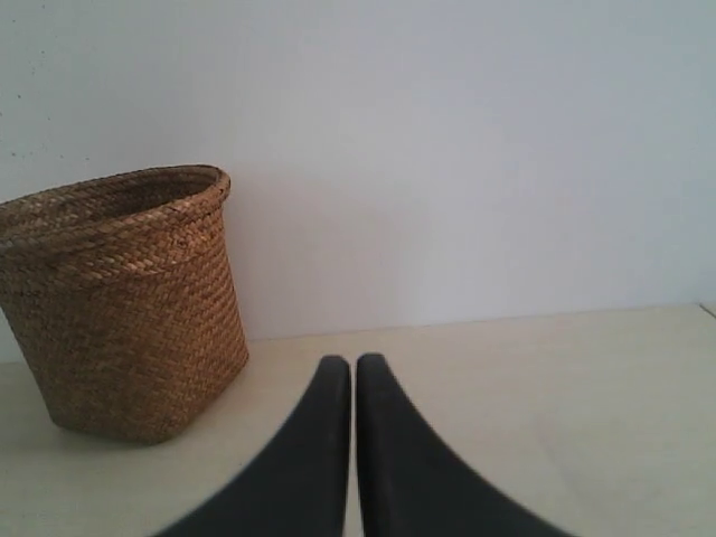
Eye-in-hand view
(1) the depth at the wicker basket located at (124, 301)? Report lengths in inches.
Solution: That's 19.2 in.
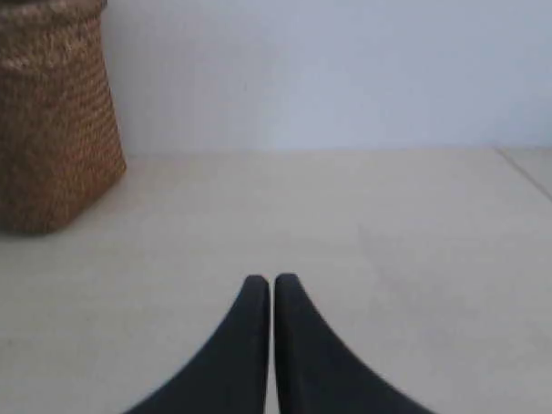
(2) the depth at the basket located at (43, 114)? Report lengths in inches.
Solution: That's 17.9 in.
